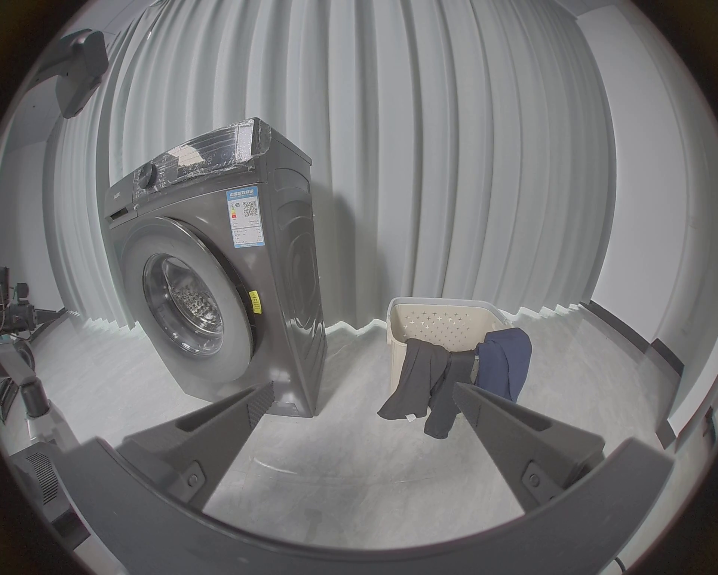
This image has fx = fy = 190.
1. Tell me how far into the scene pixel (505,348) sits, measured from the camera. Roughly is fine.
40 centimetres from the camera.
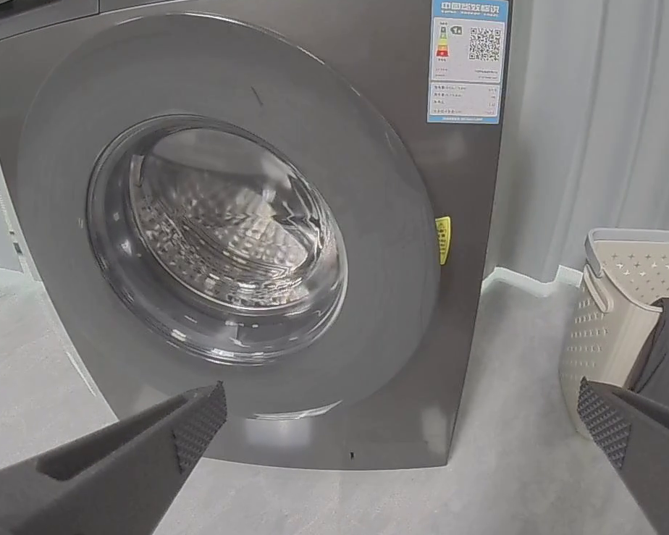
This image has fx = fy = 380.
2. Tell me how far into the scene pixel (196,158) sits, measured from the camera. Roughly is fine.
37 centimetres from the camera.
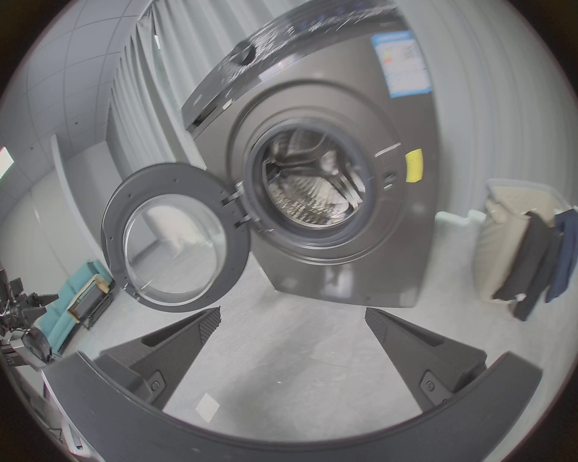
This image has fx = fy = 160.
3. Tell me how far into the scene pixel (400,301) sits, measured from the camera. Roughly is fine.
40 centimetres from the camera.
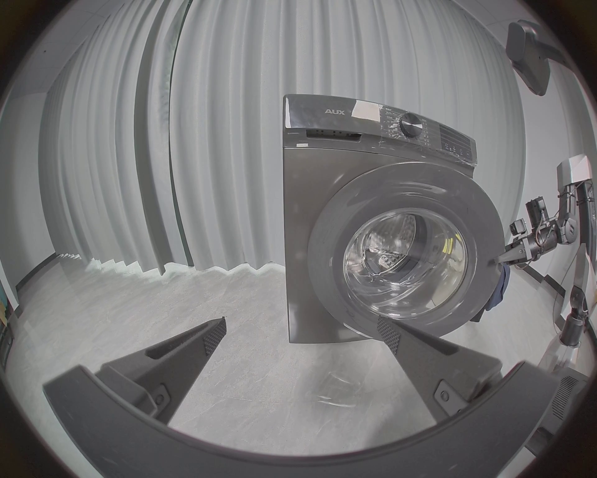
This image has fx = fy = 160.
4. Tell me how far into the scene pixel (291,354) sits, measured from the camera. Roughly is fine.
57 centimetres from the camera.
